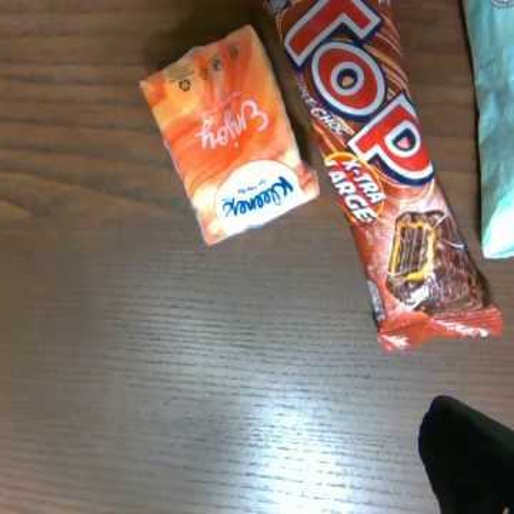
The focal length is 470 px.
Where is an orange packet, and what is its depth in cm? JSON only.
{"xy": [214, 99], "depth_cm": 18.3}
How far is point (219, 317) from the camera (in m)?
0.230
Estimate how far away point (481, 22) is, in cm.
17.6
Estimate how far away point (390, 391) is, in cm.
22.5
